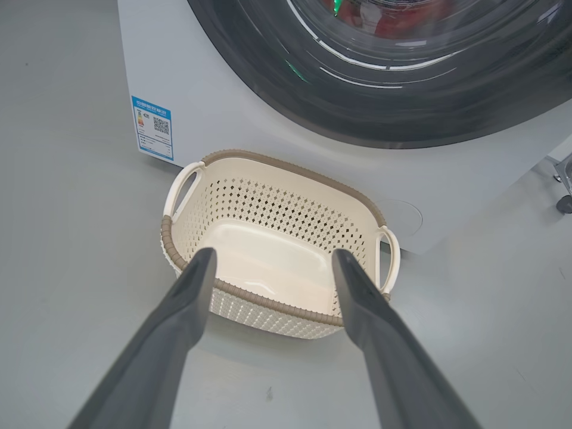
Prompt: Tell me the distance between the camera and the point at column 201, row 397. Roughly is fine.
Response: I'd estimate 35 centimetres.

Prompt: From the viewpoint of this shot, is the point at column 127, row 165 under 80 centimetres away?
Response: Yep.

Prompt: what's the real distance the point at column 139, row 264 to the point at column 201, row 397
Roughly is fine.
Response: Looks like 21 centimetres.

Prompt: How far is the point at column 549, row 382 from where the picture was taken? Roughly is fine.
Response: I'd estimate 53 centimetres.

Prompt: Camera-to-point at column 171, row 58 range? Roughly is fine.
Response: 39 centimetres from the camera.

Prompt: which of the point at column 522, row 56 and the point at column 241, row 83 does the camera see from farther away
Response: The farther one is the point at column 241, row 83.

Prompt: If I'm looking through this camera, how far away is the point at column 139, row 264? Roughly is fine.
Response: It's 44 centimetres away.

